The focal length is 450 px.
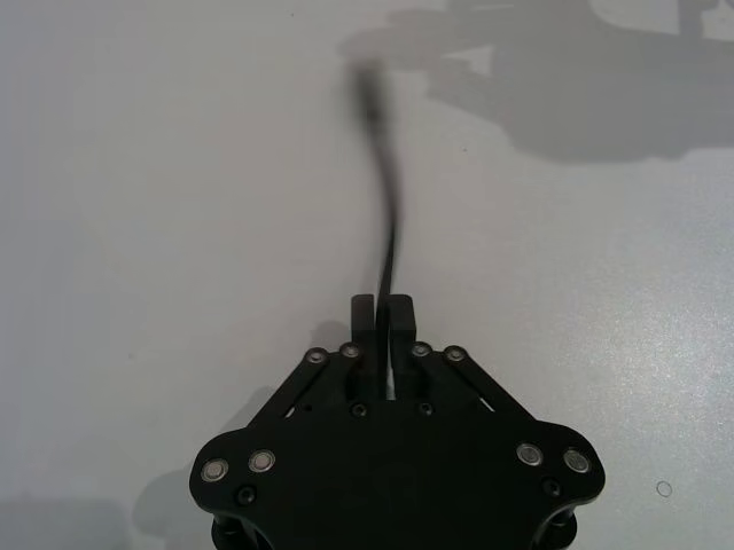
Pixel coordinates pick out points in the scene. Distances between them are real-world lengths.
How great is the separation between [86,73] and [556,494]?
260mm

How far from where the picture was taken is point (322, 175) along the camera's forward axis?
20.8 cm

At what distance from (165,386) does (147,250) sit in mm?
57

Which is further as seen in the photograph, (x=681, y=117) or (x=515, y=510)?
(x=681, y=117)

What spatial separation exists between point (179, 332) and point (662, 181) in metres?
0.234

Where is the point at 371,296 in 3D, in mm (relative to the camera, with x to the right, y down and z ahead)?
(2, 7, 167)

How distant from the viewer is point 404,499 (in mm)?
88

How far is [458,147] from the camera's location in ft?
0.735

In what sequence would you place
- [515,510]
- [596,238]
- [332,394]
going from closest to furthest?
[515,510] < [332,394] < [596,238]

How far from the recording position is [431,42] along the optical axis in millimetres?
254

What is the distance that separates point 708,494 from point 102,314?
23.1 cm

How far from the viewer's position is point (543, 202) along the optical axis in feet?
0.699

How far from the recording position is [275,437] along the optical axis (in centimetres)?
10.1

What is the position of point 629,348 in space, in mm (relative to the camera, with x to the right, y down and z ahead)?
(108, 30, 184)

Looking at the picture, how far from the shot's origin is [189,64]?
0.755ft

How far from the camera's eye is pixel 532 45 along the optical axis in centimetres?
25.6

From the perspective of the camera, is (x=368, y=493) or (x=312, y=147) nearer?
(x=368, y=493)
